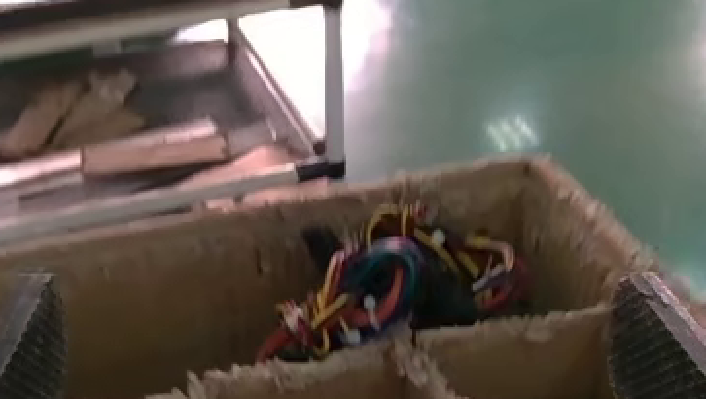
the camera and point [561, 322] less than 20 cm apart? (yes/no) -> No.
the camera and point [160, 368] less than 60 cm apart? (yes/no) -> Yes.
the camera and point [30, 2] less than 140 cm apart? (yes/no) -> Yes.
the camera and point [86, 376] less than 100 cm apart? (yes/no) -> Yes.
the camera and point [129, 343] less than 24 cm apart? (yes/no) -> No.
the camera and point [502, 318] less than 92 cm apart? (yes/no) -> Yes.
